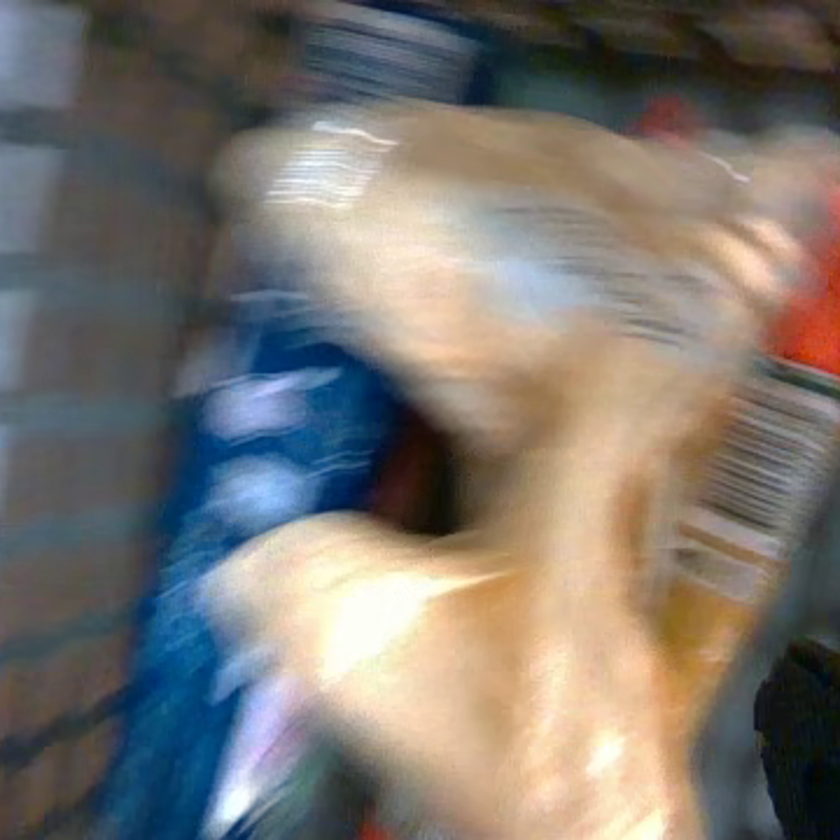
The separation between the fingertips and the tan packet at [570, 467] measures 3.7 inches.
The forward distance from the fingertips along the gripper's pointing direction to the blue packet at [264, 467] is 4.3 inches.
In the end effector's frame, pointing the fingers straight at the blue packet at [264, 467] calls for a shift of 1.2 inches to the left and 1.2 inches down.
